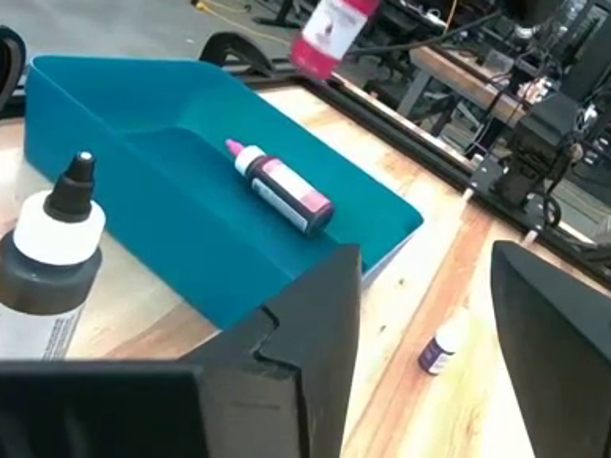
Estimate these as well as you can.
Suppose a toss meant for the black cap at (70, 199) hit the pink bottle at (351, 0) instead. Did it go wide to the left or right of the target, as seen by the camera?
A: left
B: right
B
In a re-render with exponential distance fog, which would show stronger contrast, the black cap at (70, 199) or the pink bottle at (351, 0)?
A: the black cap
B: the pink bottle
A
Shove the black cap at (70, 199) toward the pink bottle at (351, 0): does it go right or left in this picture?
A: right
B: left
A
